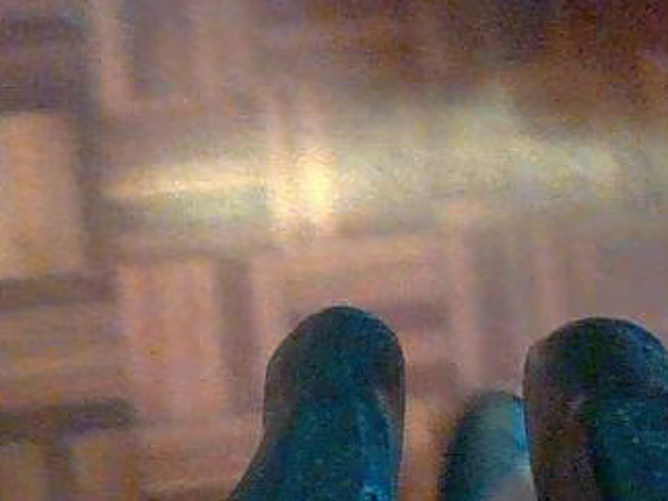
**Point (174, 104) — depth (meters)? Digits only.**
0.661

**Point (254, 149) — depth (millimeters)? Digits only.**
658

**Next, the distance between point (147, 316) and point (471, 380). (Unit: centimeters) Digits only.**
25.2

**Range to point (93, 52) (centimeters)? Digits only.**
66.5

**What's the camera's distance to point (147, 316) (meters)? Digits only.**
0.646

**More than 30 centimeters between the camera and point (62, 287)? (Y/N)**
Y

